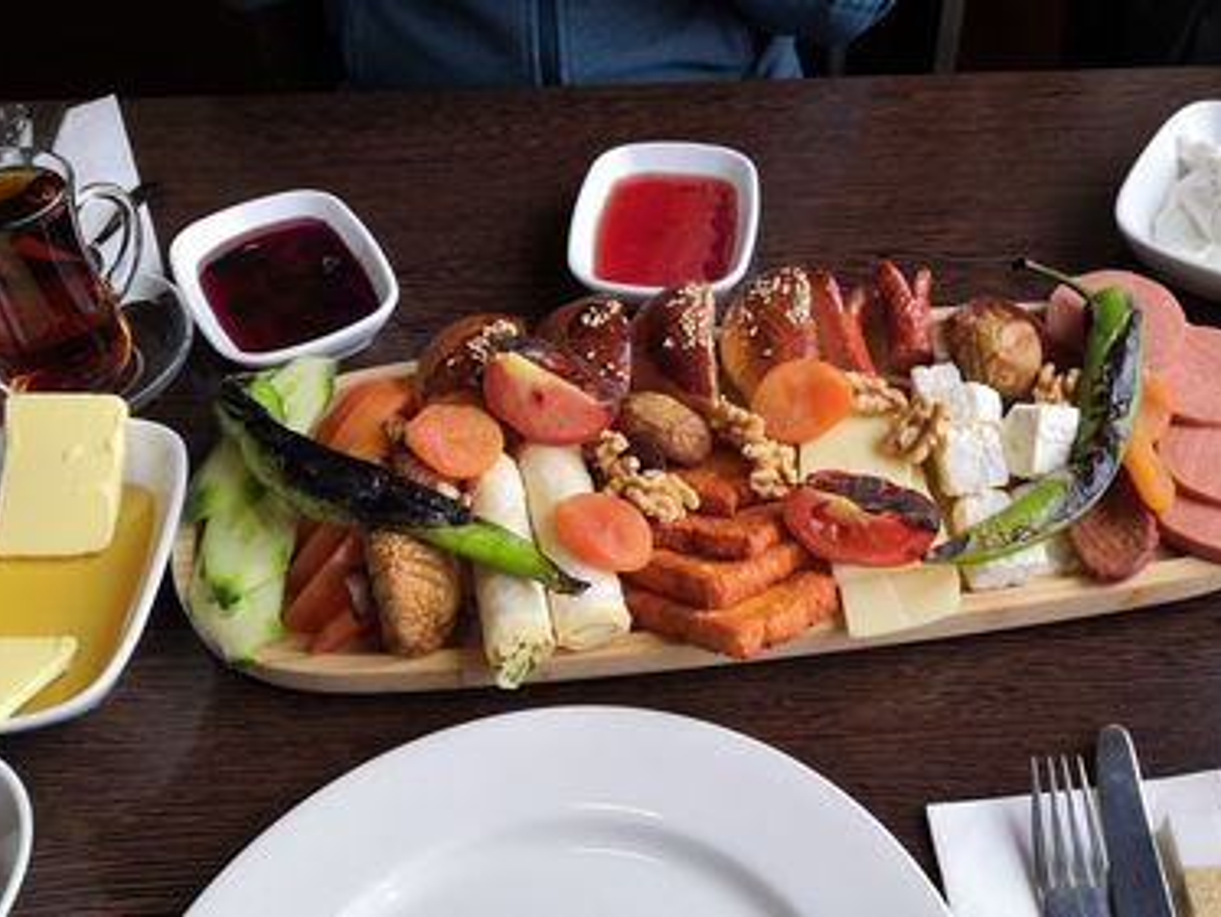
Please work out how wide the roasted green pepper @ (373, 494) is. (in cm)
It's about 2.5 cm across.
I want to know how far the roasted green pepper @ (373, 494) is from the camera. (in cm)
Roughly 79.0 cm.
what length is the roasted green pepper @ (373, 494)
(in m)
Maybe 0.155 m.
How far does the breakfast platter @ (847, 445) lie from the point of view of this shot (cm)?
Roughly 85.5 cm from the viewpoint.
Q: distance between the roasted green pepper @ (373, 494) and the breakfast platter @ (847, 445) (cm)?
~19.6 cm
